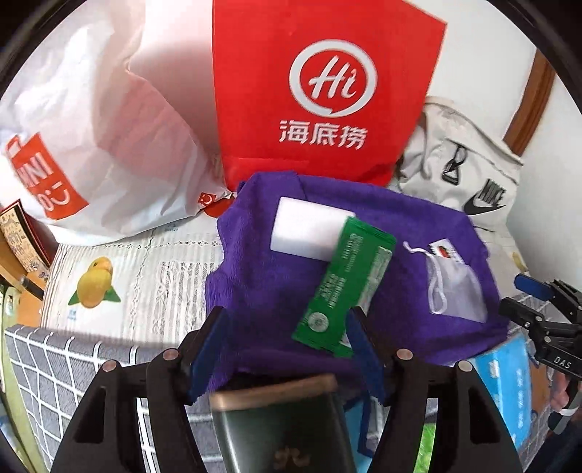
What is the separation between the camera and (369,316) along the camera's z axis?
200mm

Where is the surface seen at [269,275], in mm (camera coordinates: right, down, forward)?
(-17, 22, 209)

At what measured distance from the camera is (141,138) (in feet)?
0.458

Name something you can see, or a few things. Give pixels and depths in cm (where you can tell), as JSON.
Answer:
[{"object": "purple towel", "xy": [276, 284], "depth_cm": 20.7}, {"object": "grey checked blanket", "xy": [55, 371]}, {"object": "green packet", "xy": [344, 282], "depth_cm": 19.5}, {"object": "dark green box", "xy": [280, 426], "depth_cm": 9.8}, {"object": "white sponge block", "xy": [306, 227], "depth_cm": 21.0}, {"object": "small strawberry sachet", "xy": [446, 253], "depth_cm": 25.3}]

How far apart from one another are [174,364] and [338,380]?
0.374 feet

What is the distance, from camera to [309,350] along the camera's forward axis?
17.5cm

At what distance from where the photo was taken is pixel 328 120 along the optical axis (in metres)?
0.200

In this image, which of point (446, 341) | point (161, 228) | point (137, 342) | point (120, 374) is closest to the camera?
point (120, 374)

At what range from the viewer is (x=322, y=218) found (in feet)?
0.706

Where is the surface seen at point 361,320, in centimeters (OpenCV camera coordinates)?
(3.4, 3.1, 9.5)

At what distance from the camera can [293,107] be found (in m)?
0.188

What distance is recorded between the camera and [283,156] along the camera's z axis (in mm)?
241

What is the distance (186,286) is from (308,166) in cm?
19.1

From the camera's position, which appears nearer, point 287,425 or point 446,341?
point 287,425

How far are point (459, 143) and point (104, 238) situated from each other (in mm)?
486

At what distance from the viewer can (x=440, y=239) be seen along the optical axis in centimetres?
27.2

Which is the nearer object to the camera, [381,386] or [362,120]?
[381,386]

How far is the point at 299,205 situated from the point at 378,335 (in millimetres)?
161
